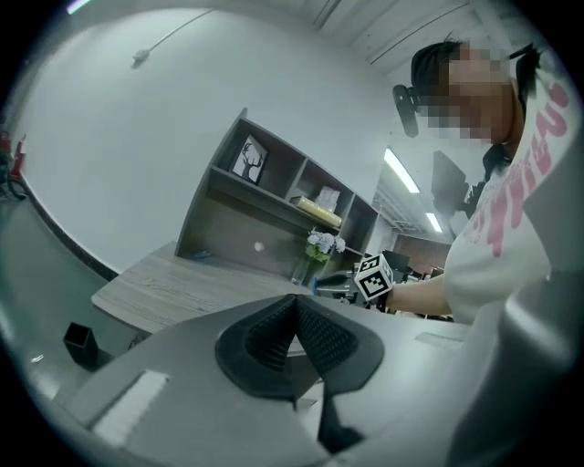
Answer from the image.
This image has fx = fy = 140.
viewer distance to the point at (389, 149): 58 inches.
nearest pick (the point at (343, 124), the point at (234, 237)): The point at (234, 237).
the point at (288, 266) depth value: 29 inches.
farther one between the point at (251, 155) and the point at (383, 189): The point at (383, 189).
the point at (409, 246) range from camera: 162 inches.
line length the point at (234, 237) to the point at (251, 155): 14 inches.
